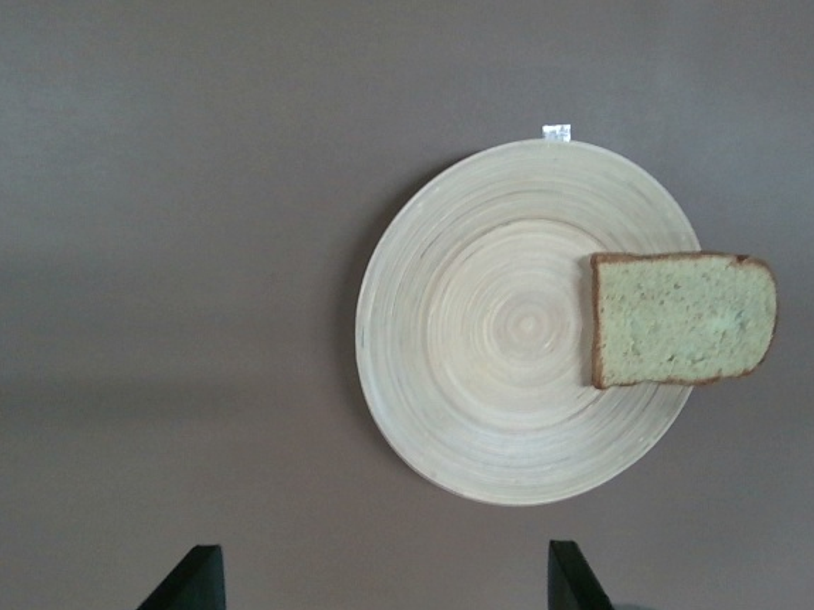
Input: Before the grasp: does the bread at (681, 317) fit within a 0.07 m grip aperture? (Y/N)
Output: N
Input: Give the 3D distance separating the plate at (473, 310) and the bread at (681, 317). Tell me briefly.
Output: Approximately 0.171 m.
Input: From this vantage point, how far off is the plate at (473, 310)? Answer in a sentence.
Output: It's roughly 0.462 m from the lens.
